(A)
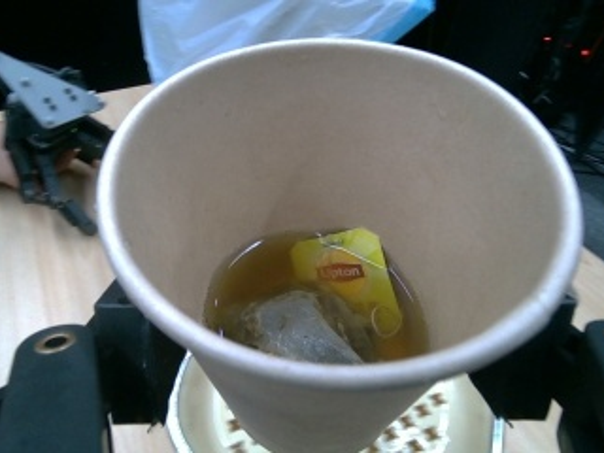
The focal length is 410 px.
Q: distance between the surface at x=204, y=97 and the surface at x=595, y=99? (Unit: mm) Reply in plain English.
Close to 1926 mm.
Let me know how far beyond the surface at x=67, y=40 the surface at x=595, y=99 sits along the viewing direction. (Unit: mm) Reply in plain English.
Roughly 355 mm.
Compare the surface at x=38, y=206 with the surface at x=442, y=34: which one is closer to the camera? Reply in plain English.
The surface at x=38, y=206, it seems.
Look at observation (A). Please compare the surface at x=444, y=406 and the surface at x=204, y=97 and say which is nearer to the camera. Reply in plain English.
I'd say the surface at x=204, y=97.
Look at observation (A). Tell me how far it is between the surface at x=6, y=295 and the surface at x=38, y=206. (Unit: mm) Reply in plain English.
That's roughly 114 mm.
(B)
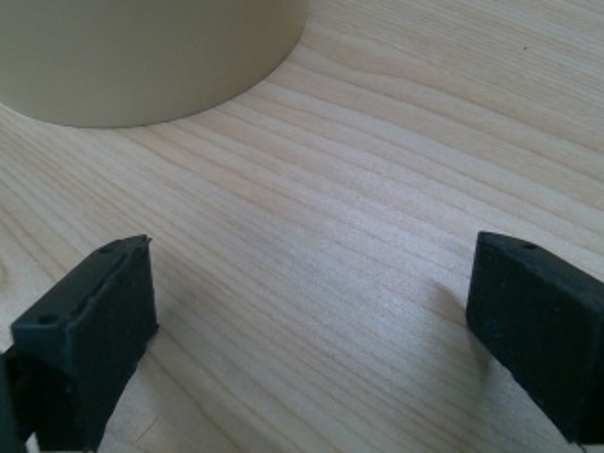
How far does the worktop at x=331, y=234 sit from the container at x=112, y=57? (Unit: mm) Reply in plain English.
It comes to 75 mm.
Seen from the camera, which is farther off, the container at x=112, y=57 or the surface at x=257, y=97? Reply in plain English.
It's the surface at x=257, y=97.
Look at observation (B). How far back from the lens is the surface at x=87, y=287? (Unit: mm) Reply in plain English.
Close to 63 mm.
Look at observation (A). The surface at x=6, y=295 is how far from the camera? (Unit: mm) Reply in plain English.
The surface at x=6, y=295 sits about 343 mm away.
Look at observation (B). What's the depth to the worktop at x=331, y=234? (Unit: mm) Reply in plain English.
That's 114 mm.
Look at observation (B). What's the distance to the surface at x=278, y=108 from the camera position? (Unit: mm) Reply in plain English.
Around 136 mm.
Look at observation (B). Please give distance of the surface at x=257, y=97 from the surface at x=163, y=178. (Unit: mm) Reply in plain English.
Approximately 43 mm.
